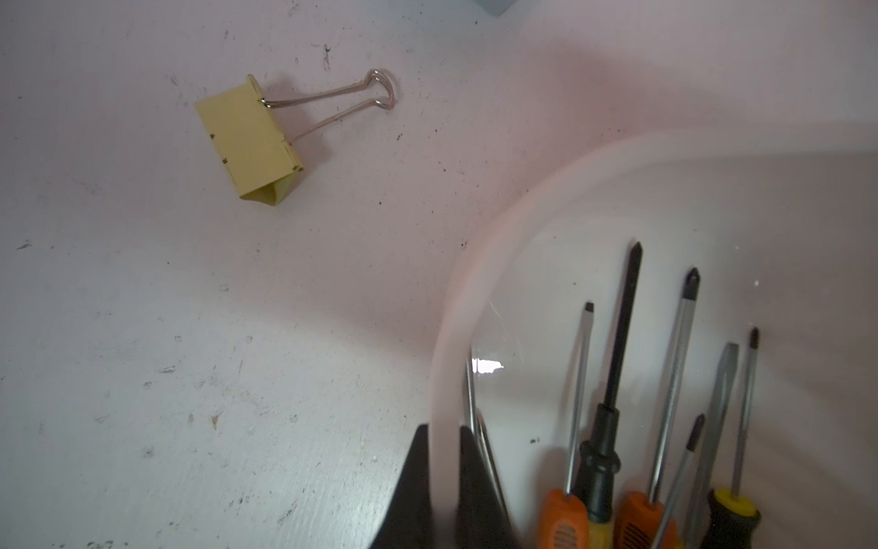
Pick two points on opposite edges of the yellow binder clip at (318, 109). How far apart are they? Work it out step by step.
Physical size ~ 9.8 cm
Edge pixels: (222, 160), (386, 75)
Apparent size = sqrt((386 - 222)**2 + (160 - 75)**2) = 185 px
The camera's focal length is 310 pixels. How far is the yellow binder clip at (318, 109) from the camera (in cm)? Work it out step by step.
Depth = focal length * physical size / apparent size = 310 * 9.8 / 185 = 16.4 cm
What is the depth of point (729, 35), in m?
0.202
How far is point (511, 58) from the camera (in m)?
0.189
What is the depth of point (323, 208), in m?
0.173
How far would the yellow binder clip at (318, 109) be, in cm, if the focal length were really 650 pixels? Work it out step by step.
Depth = focal length * physical size / apparent size = 650 * 9.8 / 185 = 34.4 cm
